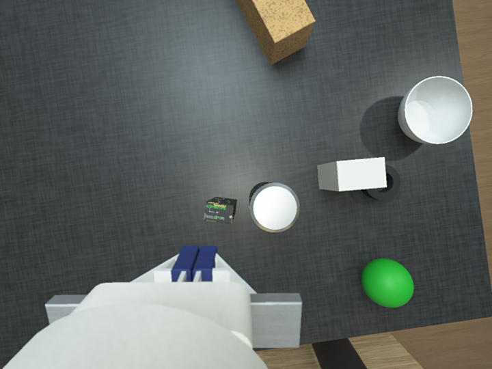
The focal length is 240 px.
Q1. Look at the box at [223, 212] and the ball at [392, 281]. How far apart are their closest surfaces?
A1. About 8.2 in.

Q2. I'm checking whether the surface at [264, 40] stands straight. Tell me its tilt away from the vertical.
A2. About 0°.

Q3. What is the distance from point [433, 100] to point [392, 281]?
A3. About 10.9 in.

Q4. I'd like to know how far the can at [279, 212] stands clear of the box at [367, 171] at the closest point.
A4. About 2.4 in.

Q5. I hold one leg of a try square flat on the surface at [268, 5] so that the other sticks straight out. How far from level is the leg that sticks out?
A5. About 90°.

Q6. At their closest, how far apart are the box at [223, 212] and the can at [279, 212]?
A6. About 0.7 in.

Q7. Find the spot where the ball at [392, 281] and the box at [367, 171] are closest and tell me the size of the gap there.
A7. About 4.3 in.

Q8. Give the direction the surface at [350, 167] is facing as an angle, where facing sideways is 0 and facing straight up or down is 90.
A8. About 90°.

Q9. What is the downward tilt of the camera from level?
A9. About 89°.

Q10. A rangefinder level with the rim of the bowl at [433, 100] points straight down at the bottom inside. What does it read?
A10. About 1.6 in.

